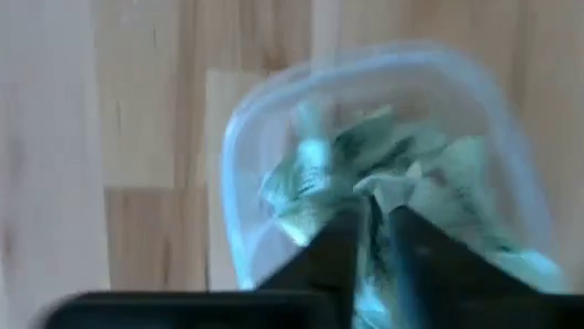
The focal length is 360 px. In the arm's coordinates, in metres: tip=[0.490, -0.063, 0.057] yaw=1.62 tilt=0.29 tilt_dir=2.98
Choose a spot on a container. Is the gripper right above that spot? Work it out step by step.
Container: pixel (416, 76)
Going straight down, the gripper lands at: (363, 197)
Error right in the picture ≈ 0.022 m
Error up in the picture ≈ 0.052 m
Picture right, in the arm's axes = (cos(yaw), sin(yaw)) = (cos(1.62), sin(1.62)) = (-0.049, 0.999)
Picture up, in the arm's axes = (-sin(yaw), cos(yaw)) = (-0.999, -0.049)
Move = error right × picture right + error up × picture up = 0.022 × (-0.049, 0.999) + 0.052 × (-0.999, -0.049) = (-0.053, 0.019) m
Goal = tip + move = (0.490, -0.063) + (-0.053, 0.019) = (0.437, -0.044) m
Distance to move = √((-0.053)² + 0.019²) = 0.056 m
Lined up (within 0.02 m)? 0.056 ≥ 0.02, so no
